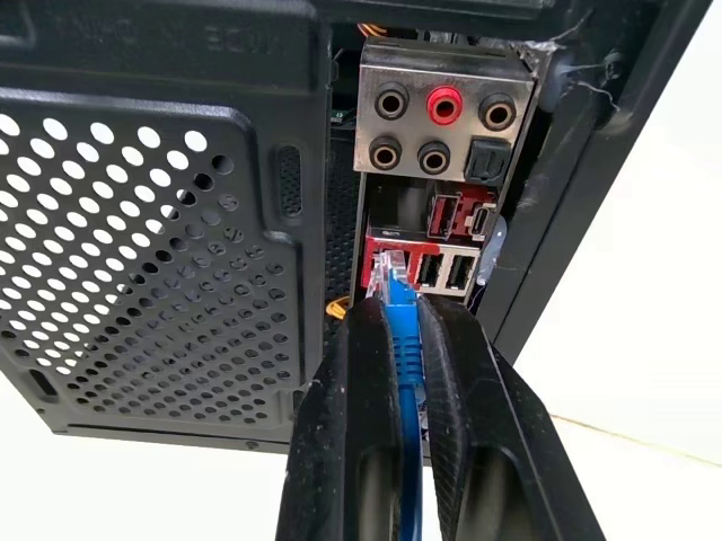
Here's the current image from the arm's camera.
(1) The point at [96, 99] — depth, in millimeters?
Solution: ~95 millimeters.
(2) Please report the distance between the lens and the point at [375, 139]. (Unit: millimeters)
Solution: ~102 millimeters.
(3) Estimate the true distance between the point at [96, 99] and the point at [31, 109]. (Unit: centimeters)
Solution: ~1.6 centimeters.
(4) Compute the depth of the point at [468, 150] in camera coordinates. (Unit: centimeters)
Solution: ~10.4 centimeters.
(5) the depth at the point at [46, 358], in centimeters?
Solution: ~16.0 centimeters.
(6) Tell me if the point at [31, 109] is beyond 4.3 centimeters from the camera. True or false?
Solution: True.
